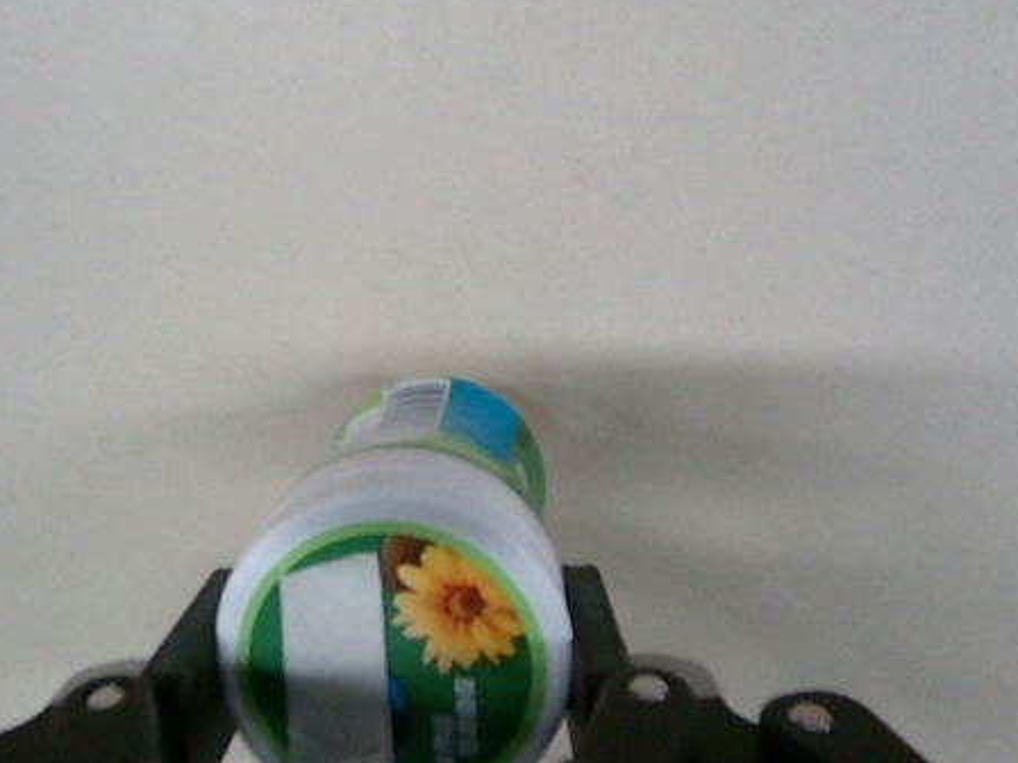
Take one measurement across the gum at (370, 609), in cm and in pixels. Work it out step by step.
Real span ≈ 5.2 cm
Endpoints: (213, 638), (560, 576)
Span in the image = √((560 − 213)² + (638 − 576)²) = 352 px
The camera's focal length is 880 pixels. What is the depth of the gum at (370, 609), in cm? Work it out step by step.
Depth = focal length × real span ÷ span in the image = 880 × 5.2 ÷ 352 = 13.0 cm
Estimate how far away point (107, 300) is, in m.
0.226
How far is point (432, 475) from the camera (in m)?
0.135
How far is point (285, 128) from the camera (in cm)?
22.0
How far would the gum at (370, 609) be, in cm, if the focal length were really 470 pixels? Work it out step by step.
Depth = focal length × real span ÷ span in the image = 470 × 5.2 ÷ 352 = 6.9 cm
